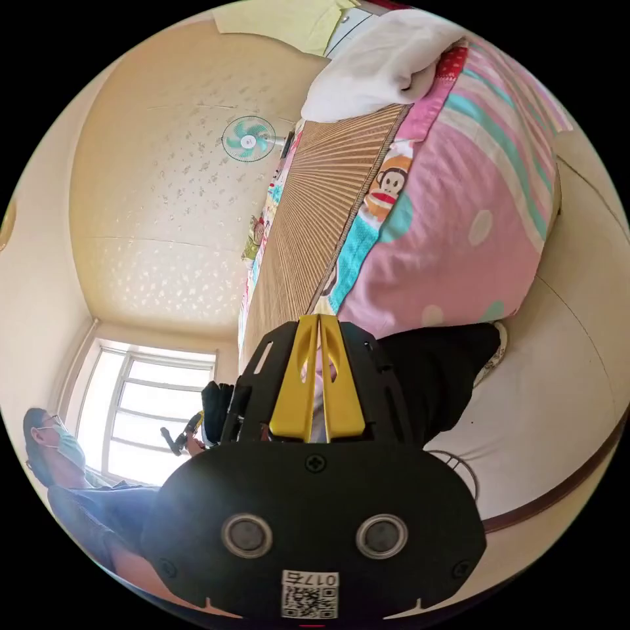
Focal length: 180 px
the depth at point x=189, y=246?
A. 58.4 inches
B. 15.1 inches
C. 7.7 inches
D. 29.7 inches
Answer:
A
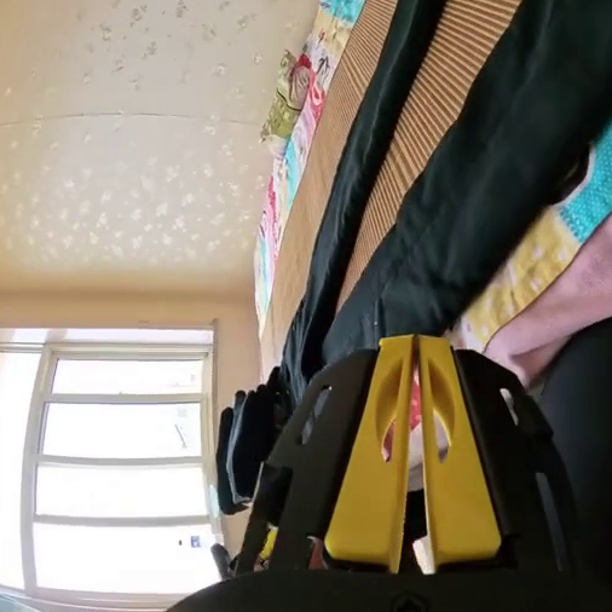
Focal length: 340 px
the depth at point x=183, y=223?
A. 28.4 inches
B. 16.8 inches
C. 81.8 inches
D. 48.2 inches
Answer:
C
